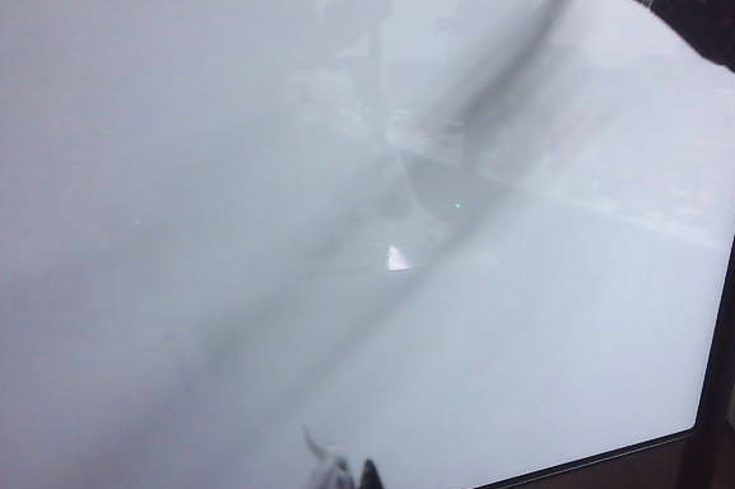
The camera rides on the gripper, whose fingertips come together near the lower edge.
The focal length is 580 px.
Please report the distance between the lens and the blank whiteboard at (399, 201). Report lengths in metres.
Answer: 0.509 m
